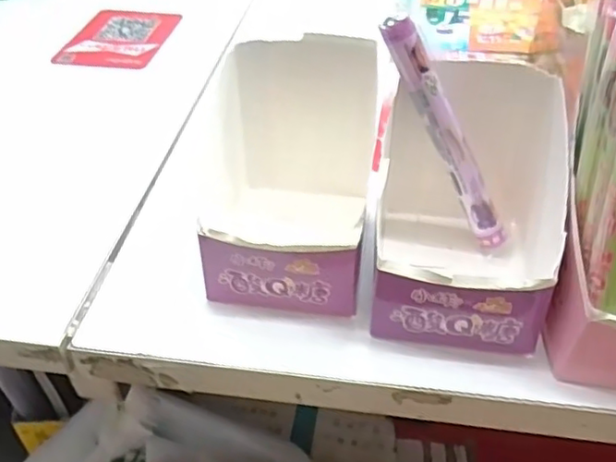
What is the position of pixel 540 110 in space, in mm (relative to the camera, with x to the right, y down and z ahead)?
(125, -65, 331)

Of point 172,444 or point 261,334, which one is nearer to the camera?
point 261,334

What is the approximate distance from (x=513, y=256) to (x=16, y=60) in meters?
0.616

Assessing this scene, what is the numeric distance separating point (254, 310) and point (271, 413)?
0.356 meters

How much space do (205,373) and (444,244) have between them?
0.158 meters

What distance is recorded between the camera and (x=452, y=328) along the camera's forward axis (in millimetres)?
297

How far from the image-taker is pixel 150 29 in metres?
0.614

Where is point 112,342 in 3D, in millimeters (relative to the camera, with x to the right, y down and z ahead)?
(-102, 58, 318)

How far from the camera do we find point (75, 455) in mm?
506

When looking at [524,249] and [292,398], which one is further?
[524,249]

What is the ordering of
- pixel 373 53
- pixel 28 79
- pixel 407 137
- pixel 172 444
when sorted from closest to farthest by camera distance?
pixel 373 53 → pixel 407 137 → pixel 172 444 → pixel 28 79

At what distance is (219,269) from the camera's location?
319mm

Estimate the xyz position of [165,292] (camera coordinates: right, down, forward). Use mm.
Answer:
(-80, 35, 346)

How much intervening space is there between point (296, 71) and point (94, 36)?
0.331 m

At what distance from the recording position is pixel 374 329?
1.026 feet

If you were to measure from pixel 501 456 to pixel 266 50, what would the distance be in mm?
466

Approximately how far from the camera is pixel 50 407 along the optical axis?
55.3 cm

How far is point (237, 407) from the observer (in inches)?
25.95

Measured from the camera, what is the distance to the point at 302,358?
12.10 inches

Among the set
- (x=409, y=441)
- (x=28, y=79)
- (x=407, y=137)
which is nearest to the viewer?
(x=407, y=137)

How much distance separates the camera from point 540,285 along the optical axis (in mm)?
271

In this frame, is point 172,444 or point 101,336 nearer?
point 101,336

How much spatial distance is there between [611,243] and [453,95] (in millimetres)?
111
